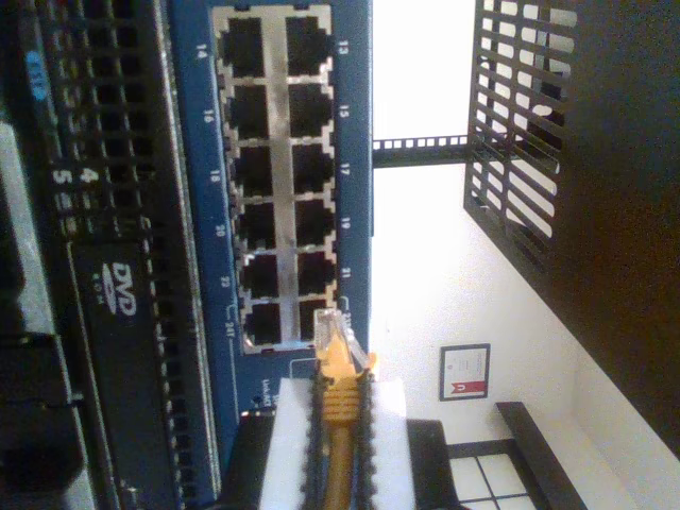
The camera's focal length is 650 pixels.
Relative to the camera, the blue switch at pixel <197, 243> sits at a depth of 160 millimetres.
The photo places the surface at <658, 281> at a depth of 301 millimetres.
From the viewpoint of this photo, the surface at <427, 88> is 1715 millimetres away.
